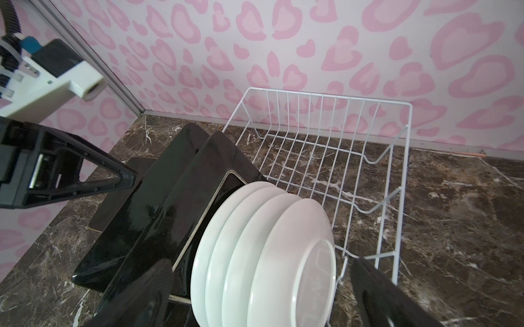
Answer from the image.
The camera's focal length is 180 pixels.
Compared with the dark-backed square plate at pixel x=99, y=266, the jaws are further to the right in the image.
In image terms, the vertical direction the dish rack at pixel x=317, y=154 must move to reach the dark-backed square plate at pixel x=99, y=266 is down.
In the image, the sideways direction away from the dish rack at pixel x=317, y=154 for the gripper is left.
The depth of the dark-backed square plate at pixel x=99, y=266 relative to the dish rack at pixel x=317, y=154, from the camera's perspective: closer.
